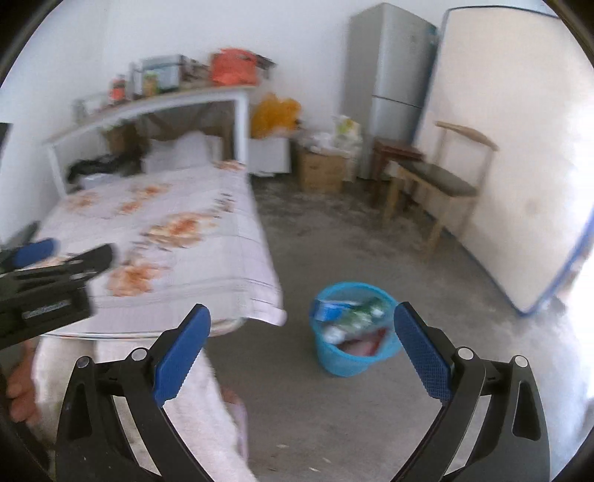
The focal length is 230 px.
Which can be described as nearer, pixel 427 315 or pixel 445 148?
pixel 427 315

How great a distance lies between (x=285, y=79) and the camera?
1678 mm

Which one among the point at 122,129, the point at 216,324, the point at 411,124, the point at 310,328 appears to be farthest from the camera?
the point at 411,124

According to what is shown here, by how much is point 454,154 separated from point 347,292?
4.163 feet

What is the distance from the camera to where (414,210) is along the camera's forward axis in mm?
1616

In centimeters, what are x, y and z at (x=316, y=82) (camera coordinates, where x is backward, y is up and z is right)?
(-175.1, 152.1, 14.9)

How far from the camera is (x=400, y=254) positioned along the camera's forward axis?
116.2 centimetres

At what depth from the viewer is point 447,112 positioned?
116.3 centimetres

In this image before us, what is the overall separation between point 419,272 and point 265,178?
121.1 centimetres

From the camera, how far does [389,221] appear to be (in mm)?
1414

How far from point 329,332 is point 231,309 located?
0.361 meters

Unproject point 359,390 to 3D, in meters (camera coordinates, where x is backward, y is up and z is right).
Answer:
(-0.593, -0.449, 0.181)

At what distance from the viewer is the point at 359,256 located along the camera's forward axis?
1100mm

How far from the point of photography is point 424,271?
108.6 centimetres

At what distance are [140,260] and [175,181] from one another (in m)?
0.272

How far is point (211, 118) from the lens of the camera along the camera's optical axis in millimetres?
1477

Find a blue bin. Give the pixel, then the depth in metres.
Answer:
[354, 327], 0.550 metres

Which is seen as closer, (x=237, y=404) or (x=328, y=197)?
(x=237, y=404)
